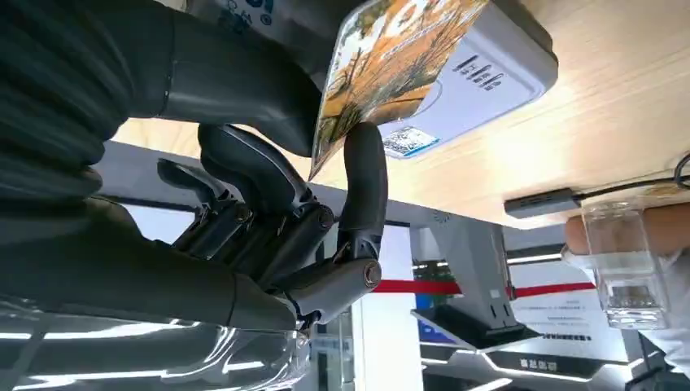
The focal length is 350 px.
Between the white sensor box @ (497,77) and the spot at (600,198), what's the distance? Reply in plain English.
About 30.4 centimetres, straight-line.
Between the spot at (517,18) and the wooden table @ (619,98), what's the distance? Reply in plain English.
About 11.4 centimetres, straight-line.
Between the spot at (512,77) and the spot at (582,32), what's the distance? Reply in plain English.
About 4.8 centimetres, straight-line.
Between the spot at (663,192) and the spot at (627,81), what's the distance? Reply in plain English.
About 23.6 centimetres, straight-line.
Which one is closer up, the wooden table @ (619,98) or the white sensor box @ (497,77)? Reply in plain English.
The white sensor box is nearer.
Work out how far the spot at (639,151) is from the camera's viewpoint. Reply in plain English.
It's 24.9 centimetres away.
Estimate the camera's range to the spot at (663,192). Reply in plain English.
The depth is 33.2 centimetres.
